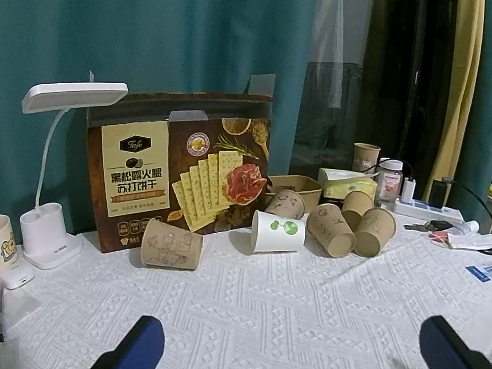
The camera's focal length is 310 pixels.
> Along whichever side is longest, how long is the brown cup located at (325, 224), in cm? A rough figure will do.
around 10 centimeters
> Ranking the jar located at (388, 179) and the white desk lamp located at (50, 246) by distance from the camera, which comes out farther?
the jar
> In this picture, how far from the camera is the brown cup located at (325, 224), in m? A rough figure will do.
around 0.53 meters
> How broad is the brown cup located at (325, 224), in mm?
around 60 millimeters
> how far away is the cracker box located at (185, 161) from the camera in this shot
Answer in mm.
around 473 millimeters
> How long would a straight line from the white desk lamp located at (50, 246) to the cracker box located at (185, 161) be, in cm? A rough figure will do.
around 28 centimeters
